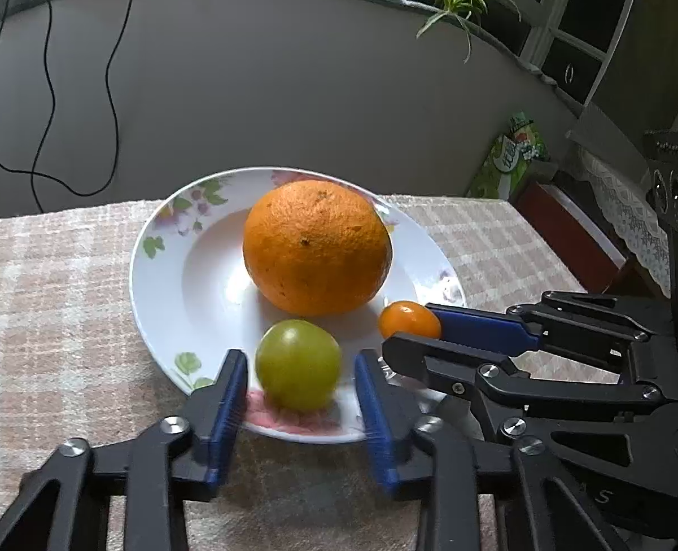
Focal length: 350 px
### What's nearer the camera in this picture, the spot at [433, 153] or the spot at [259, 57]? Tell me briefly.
The spot at [259, 57], by the look of it.

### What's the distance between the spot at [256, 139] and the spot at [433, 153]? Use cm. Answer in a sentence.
I get 40.0 cm.

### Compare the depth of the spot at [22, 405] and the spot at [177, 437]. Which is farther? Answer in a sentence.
The spot at [22, 405] is the more distant one.

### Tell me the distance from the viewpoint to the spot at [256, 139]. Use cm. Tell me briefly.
51.4 cm or so.

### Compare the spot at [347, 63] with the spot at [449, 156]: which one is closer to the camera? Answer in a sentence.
That would be the spot at [347, 63].

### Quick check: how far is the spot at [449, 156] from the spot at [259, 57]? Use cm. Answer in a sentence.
My estimate is 49.2 cm.

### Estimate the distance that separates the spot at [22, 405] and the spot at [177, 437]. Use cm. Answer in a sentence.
That's roughly 11.1 cm.

